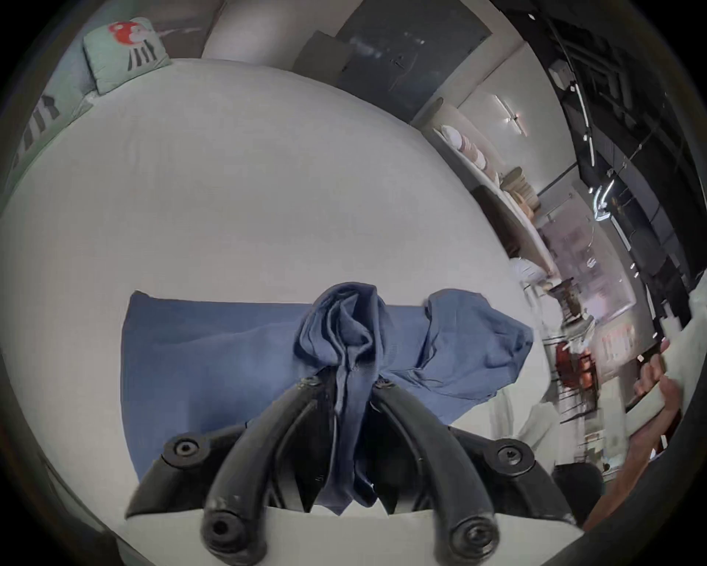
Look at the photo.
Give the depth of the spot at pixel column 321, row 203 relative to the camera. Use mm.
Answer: 255 millimetres
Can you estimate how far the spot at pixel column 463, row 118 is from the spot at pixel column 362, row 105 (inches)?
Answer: 96 inches
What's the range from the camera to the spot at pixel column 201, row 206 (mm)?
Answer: 168 millimetres
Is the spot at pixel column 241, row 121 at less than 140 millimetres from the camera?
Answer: Nope
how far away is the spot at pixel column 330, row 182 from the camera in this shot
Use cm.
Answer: 29 centimetres
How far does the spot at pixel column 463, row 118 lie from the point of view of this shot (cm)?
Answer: 204 centimetres
